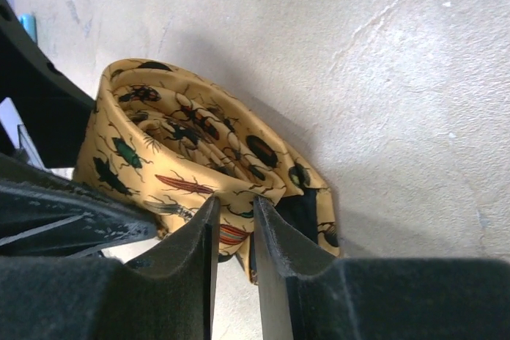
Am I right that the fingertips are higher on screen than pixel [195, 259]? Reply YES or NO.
YES.
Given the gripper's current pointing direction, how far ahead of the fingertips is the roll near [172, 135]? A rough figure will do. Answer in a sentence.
The gripper's remaining advance to be level with the roll near [172, 135] is 26 millimetres.
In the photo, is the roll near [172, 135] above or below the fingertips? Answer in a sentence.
The roll near [172, 135] appears above the fingertips in the photo.
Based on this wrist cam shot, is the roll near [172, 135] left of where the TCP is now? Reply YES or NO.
YES
